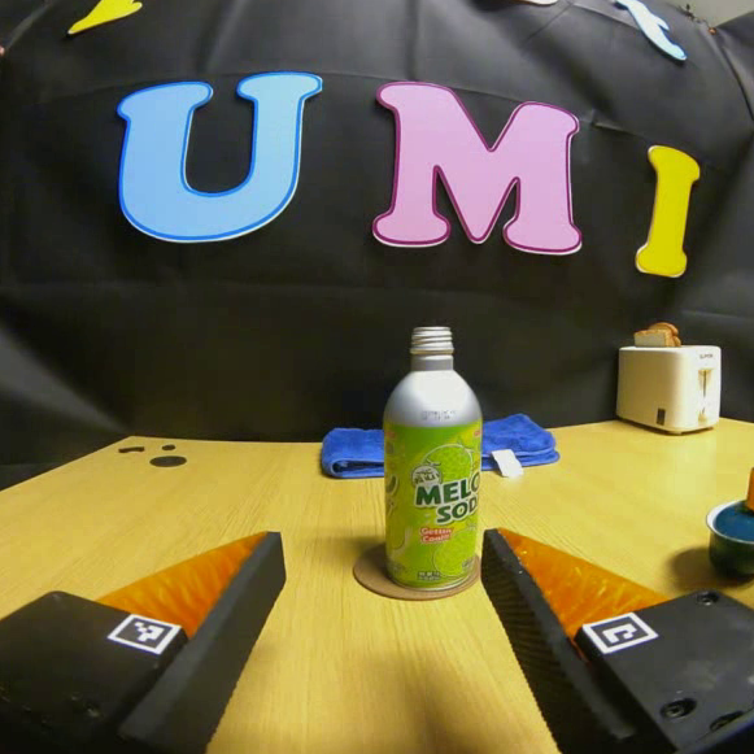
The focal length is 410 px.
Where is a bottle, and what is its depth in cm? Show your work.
Pixel: (432, 469)
Edge pixels: (384, 458), (480, 458)
Apparent size = 480 - 384 = 96 px
Real size ~ 5.4 cm
Distance = focal length * real size / apparent size = 410 * 5.4 / 96 = 23.1 cm
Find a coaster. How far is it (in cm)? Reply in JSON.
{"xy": [374, 576], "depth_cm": 24.3}
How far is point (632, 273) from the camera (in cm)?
65.3
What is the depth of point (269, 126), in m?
0.495
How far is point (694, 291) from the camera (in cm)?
67.5
